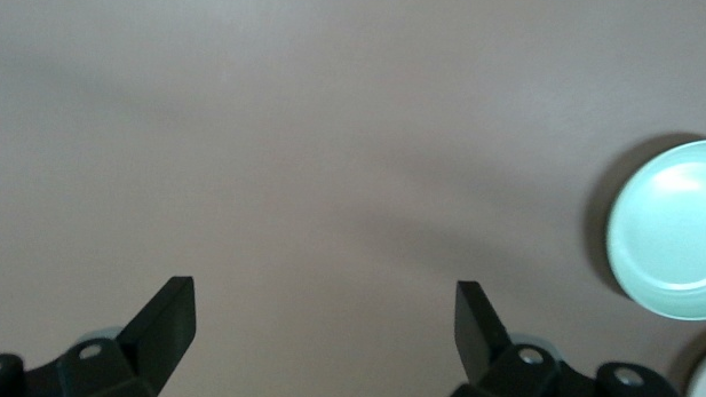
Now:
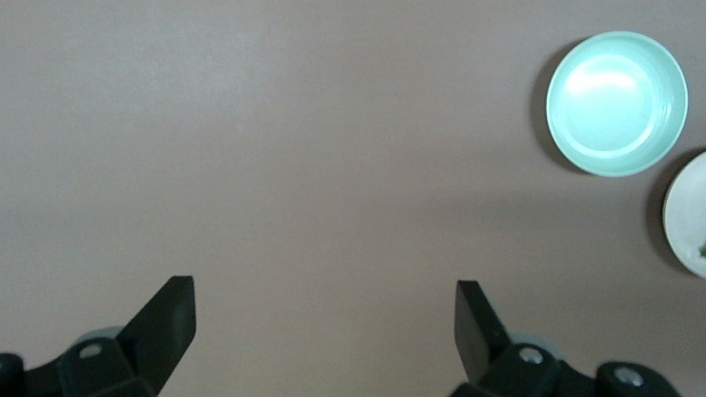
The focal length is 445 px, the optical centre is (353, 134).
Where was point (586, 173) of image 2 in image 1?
[620, 289]
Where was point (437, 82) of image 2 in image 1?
[494, 117]
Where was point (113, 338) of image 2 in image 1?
on the gripper
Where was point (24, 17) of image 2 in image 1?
out of view
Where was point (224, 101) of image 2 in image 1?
[217, 34]
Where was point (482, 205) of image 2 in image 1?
[485, 283]
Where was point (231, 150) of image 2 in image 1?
[203, 100]
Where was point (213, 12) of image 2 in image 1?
out of view
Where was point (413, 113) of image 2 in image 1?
[449, 143]
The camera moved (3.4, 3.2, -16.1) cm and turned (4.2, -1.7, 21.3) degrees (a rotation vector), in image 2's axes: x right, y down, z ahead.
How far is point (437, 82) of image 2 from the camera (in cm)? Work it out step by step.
Same point in image 1: (494, 117)
Lens distortion: small
With the camera's turn undone = (494, 117) rotated by (-4.2, 1.7, -21.3) degrees = (498, 96)
Shift in x = 498 - 437 = 61 px
Pixels from centre = 498 - 353 = 145 px
Depth = (focal length × move right - pixels from centre × move ahead) / shift = (445 × 3.4 - 145 × (-16.1)) / 61 = (1513 - (-2334.5)) / 61 = 3847.5 / 61 = 63.1 cm
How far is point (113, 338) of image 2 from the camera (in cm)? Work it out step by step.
Same point in image 1: it moves with the camera, so can't triangulate
Depth by eye ≈ 11.2 cm
